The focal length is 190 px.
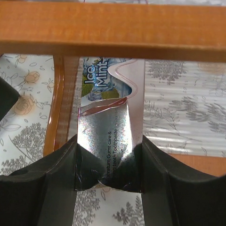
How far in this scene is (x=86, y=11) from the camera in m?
0.070

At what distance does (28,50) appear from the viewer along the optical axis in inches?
2.81

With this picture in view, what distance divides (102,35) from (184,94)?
0.187m

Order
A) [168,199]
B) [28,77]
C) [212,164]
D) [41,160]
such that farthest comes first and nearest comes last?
[28,77] > [212,164] > [41,160] > [168,199]

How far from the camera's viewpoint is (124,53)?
7.0cm

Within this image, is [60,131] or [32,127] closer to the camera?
[60,131]

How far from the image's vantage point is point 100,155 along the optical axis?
0.120 m

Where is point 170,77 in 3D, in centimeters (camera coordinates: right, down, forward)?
(7.3, -4.6, 23.7)

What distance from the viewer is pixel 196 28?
0.218 feet

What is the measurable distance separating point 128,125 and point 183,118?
0.396 ft

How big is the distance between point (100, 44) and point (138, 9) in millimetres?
21

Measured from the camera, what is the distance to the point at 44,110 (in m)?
0.229

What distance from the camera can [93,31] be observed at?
0.221ft

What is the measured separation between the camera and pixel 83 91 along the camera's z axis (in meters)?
0.130

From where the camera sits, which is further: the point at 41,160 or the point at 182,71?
the point at 182,71

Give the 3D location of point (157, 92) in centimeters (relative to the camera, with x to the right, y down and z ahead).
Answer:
(5.6, -2.6, 23.1)

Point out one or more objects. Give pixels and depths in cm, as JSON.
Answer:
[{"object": "shelf rail", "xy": [111, 31], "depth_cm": 6.7}]

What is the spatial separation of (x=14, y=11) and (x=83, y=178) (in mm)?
95
